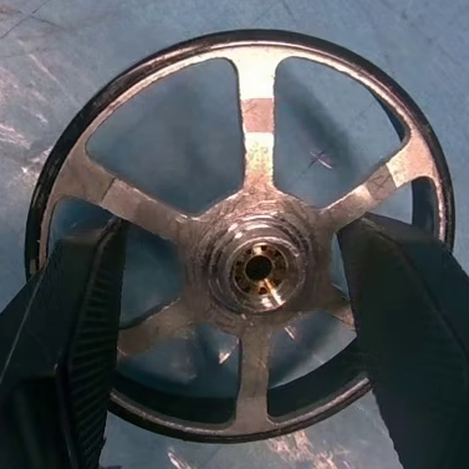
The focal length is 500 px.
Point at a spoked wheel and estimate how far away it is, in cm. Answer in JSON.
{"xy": [253, 254], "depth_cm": 9.2}
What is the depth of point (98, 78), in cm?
11.9
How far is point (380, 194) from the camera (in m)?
0.095
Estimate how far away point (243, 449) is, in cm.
11.1
